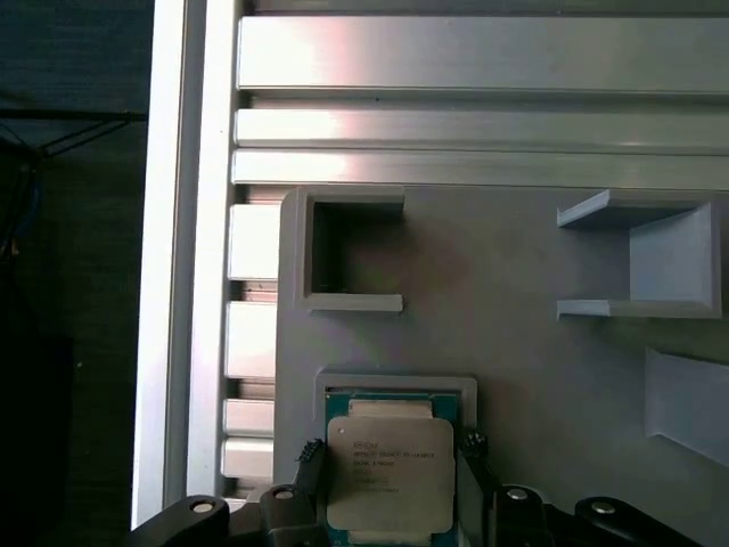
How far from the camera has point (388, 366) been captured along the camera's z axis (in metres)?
0.173

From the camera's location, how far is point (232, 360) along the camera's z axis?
0.184m

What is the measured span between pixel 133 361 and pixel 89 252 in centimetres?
27.6

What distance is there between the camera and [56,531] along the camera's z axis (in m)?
1.033

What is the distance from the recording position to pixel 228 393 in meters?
0.186

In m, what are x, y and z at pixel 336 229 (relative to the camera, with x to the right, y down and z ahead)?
(-0.010, -0.019, 0.175)

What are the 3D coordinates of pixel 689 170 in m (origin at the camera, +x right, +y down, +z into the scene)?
(0.129, -0.043, 0.176)

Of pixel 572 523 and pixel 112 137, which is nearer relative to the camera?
pixel 572 523

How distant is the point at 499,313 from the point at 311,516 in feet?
0.345

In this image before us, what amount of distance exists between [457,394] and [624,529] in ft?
0.226

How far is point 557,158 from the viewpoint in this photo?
179mm

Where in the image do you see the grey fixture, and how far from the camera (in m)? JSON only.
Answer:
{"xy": [513, 377], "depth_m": 0.171}

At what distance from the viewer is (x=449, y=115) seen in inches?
7.20

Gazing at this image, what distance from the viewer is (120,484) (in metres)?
1.018

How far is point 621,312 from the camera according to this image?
13.3cm

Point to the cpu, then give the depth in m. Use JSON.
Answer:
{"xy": [390, 476], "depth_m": 0.149}

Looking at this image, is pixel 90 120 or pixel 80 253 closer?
pixel 90 120

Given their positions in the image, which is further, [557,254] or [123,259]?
[123,259]
